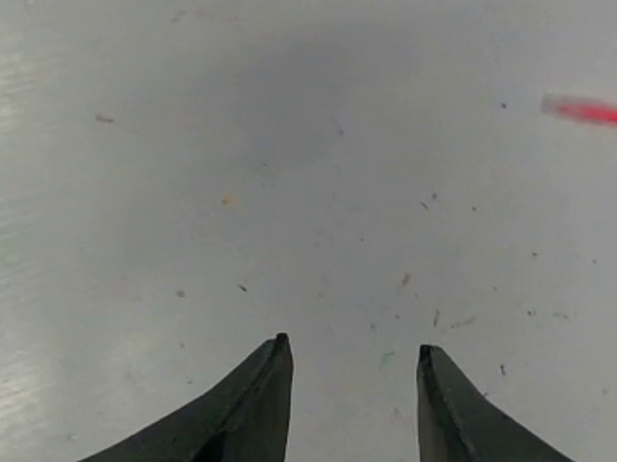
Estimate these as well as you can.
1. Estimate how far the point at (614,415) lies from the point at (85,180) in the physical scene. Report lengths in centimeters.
31.1cm
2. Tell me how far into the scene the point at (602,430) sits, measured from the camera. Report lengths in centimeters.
36.9cm
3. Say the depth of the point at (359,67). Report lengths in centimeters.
29.3cm
